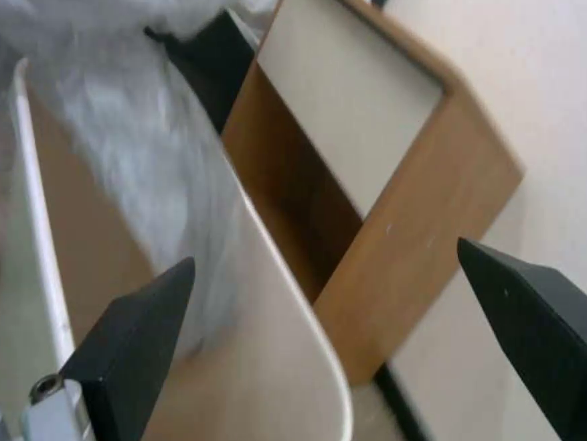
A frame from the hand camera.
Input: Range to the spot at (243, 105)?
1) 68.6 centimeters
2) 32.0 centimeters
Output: 1)
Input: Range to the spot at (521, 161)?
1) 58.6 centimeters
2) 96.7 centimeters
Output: 1)
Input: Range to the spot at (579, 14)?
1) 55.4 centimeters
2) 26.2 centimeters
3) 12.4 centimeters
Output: 1)
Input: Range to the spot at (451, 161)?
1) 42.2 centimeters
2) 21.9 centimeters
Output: 1)
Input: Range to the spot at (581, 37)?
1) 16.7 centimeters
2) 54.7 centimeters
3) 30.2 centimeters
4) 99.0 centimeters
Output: 2)
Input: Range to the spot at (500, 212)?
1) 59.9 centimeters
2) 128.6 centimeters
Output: 1)
